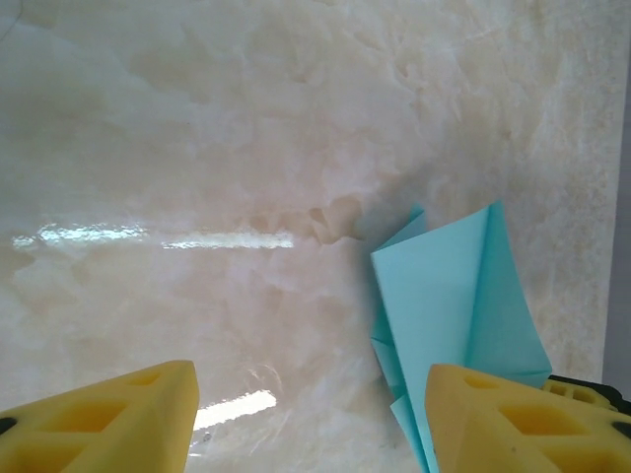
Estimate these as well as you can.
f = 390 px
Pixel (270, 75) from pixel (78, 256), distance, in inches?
I get 4.5 in.

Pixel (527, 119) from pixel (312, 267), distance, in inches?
I get 11.6 in.

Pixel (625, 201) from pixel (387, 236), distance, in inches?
I get 24.1 in.

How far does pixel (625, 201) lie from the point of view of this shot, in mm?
Pixel (625, 201) sits about 633 mm away.

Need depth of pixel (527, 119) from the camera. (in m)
0.369 m or so.

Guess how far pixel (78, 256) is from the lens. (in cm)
Approximately 13.8 cm.

